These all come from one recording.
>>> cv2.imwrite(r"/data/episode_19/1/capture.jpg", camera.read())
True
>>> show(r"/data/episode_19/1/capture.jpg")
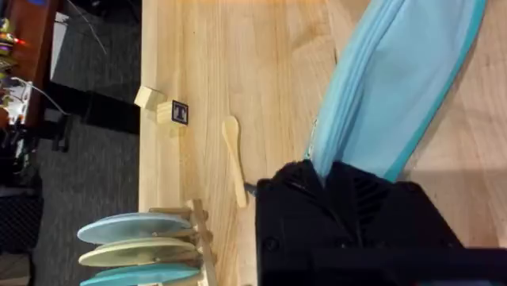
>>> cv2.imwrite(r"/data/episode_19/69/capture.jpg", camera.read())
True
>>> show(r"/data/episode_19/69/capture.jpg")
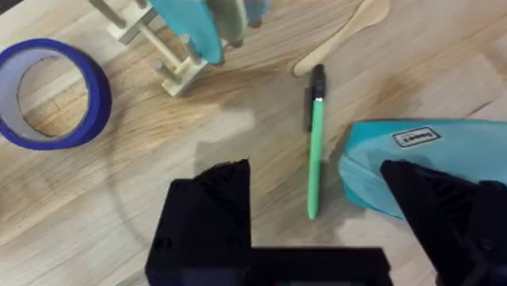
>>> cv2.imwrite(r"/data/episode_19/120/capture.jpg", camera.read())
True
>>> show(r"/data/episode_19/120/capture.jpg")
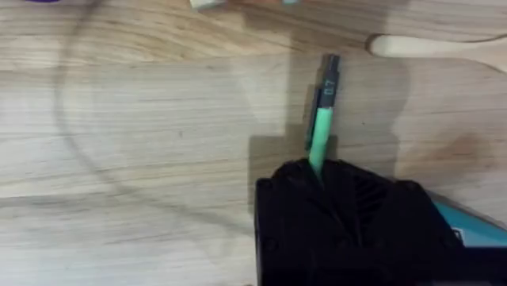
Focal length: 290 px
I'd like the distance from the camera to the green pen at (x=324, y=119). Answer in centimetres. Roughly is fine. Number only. 19
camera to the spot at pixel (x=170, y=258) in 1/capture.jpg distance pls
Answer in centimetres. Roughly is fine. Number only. 29
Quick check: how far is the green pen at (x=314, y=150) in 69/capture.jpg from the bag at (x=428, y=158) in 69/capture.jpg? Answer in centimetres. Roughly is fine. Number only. 9
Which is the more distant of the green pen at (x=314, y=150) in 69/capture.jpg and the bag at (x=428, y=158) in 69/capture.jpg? green pen
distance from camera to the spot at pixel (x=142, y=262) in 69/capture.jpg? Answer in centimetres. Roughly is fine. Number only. 28
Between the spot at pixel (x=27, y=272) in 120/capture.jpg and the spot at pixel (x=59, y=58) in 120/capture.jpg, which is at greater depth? spot at pixel (x=27, y=272) in 120/capture.jpg
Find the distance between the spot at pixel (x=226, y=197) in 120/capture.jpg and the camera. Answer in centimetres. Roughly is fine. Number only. 22
